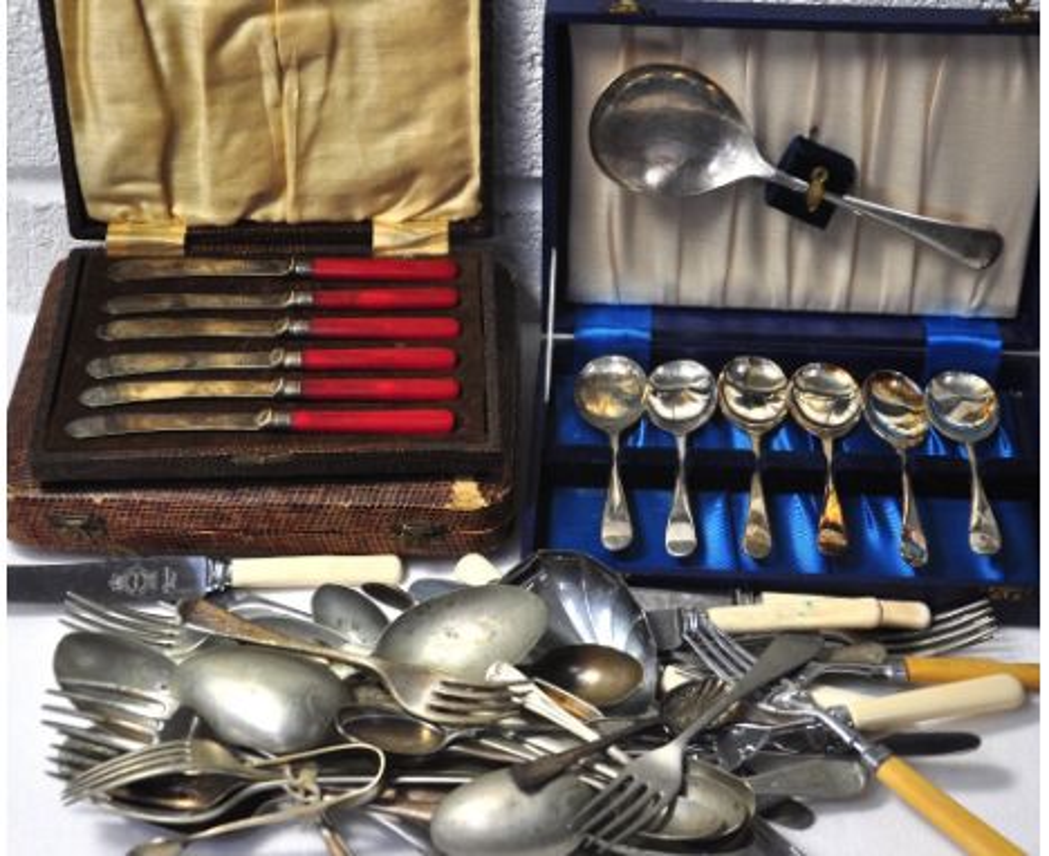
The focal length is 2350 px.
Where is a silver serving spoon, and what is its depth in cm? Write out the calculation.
Position in the image: (725, 151)
Edges: (595, 106), (998, 254)
Size in the image = sqrt((998 - 595)^2 + (254 - 106)^2) = 429 px
True size ≈ 20.5 cm
Depth = focal length * true size / size in the image = 2350 * 20.5 / 429 = 112.3 cm
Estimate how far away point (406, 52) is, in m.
1.126
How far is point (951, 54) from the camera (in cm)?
109.8
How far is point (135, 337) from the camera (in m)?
1.131
